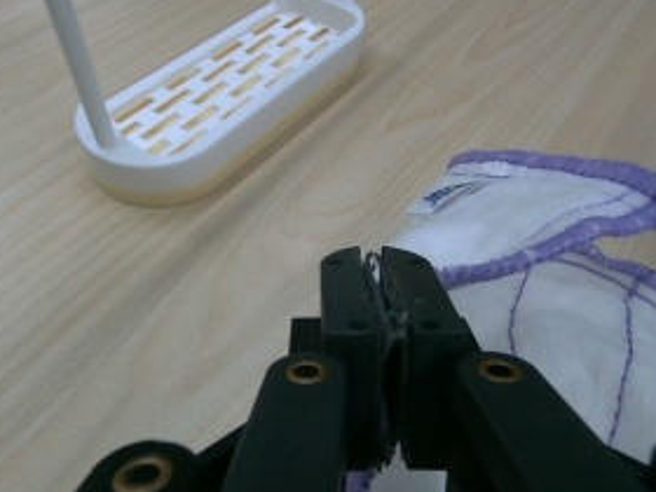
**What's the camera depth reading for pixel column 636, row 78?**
About 0.299 metres.

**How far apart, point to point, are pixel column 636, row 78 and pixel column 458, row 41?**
About 0.107 metres.

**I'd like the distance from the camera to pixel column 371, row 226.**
About 0.217 metres.

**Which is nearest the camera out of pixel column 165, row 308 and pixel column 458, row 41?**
Pixel column 165, row 308.

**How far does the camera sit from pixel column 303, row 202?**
About 0.223 metres.

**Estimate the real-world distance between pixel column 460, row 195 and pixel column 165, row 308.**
About 0.132 metres.

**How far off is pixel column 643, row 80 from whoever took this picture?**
About 0.298 metres.

